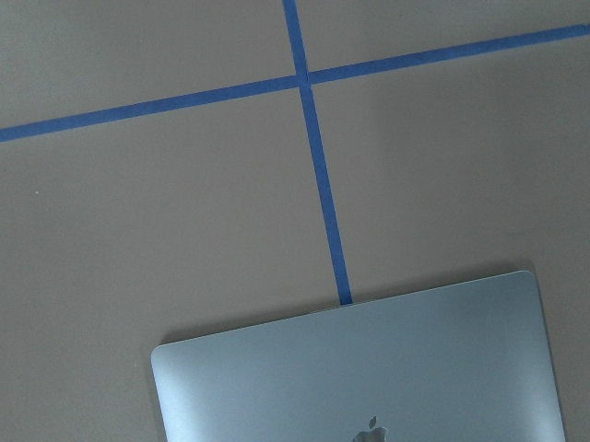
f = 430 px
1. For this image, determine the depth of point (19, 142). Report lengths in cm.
33.5
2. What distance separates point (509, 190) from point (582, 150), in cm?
6.9
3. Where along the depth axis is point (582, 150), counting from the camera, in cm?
35.0
